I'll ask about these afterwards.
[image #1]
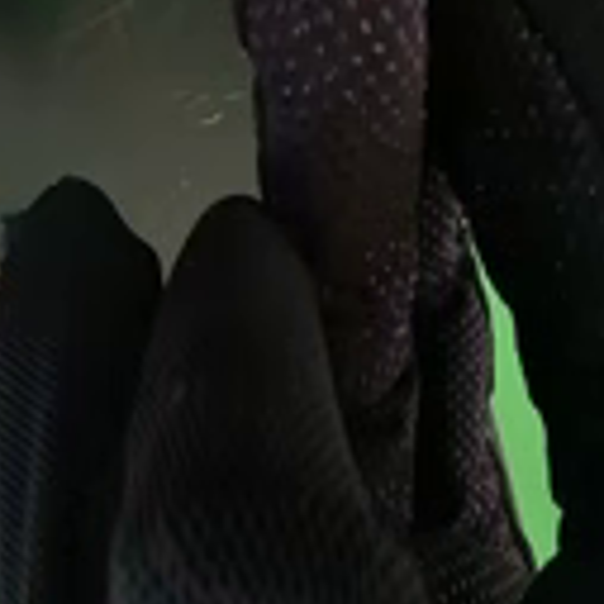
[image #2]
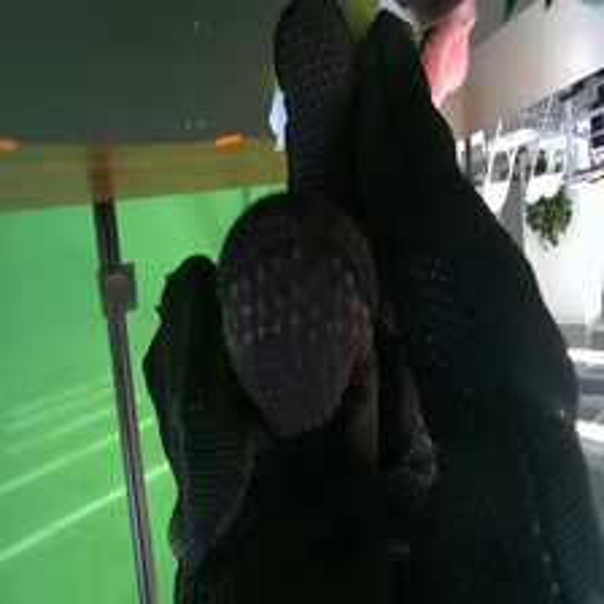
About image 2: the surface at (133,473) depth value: 35.2 centimetres.
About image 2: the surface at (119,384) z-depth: 34.5 centimetres.
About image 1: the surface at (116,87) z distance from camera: 11.5 centimetres.
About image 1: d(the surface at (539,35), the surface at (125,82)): 8.4 centimetres.
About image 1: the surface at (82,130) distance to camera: 11.9 centimetres.
